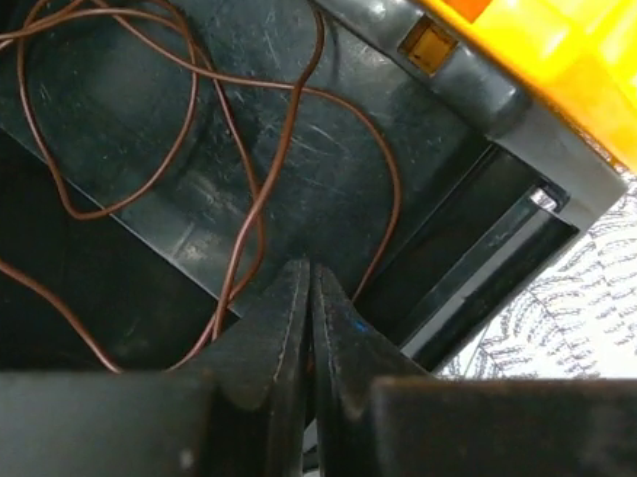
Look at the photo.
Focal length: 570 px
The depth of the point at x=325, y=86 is 0.16 meters.
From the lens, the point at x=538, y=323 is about 0.18 meters away.
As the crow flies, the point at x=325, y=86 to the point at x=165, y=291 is 0.08 meters.
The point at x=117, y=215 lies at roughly 0.19 meters from the camera.
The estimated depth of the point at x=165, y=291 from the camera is 0.18 meters.
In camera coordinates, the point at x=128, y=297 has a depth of 0.17 meters.
